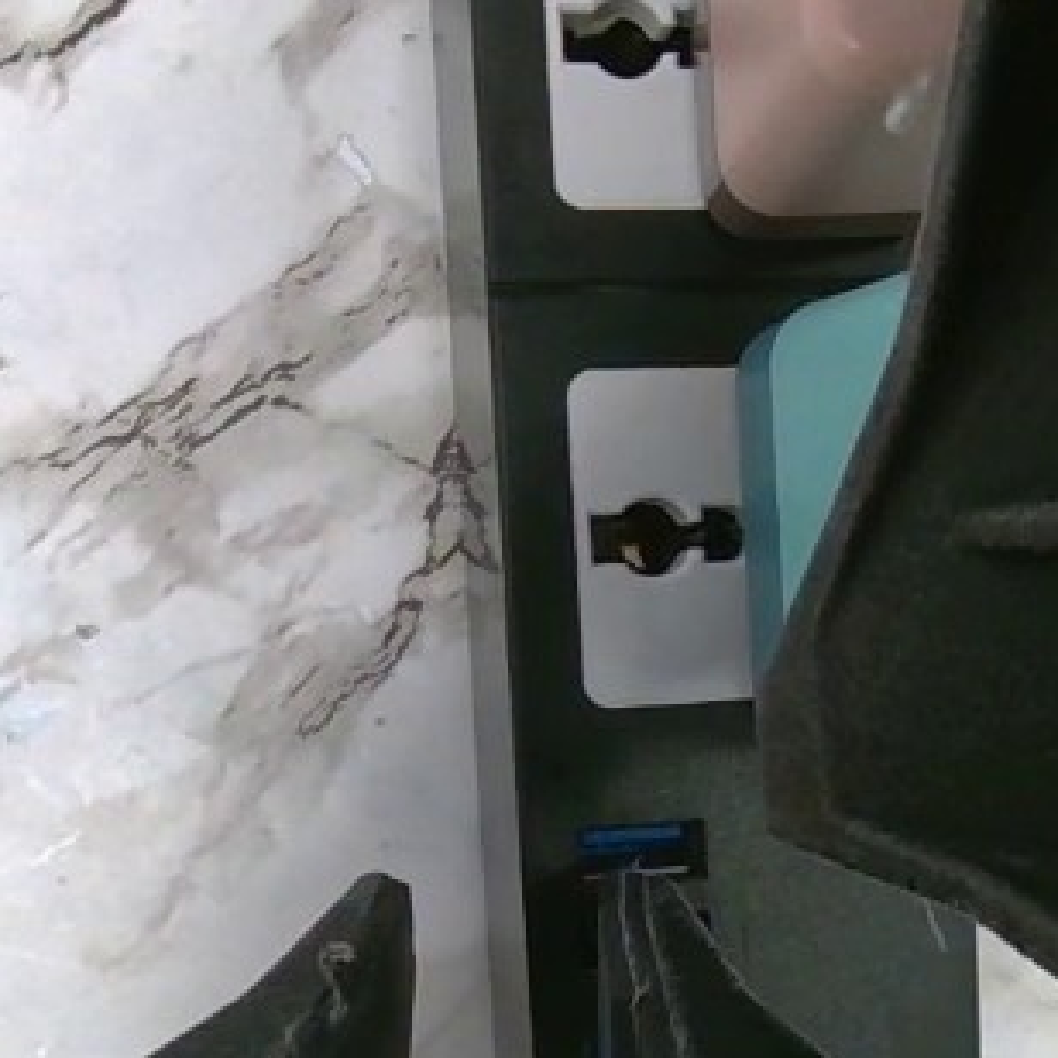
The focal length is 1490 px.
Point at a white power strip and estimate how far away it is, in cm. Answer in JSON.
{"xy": [657, 434], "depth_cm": 14.8}
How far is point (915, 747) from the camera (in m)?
0.096
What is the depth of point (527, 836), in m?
0.151
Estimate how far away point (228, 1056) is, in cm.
9.6
